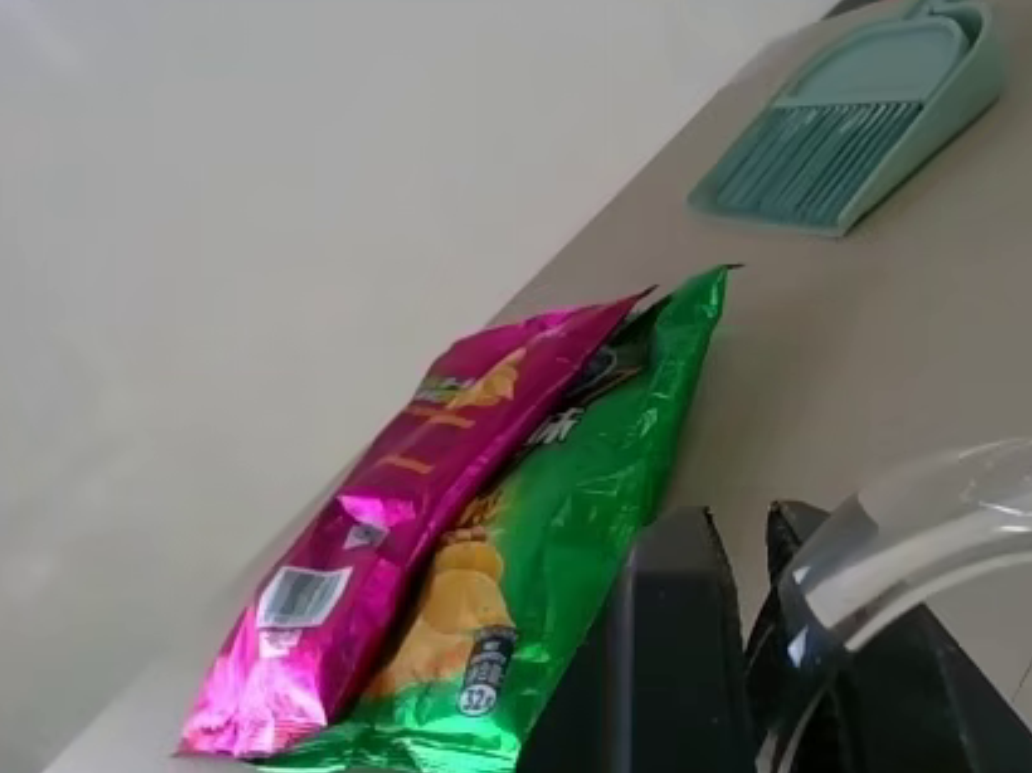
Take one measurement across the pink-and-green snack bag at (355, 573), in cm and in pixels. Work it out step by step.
Physical span ≈ 20.9 cm
Edge pixels: (227, 754), (540, 315)
Span in the image = √((540 − 227)² + (754 − 315)²) = 539 px
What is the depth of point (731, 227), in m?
0.47
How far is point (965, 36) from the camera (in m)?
0.41
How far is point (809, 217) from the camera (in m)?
0.42
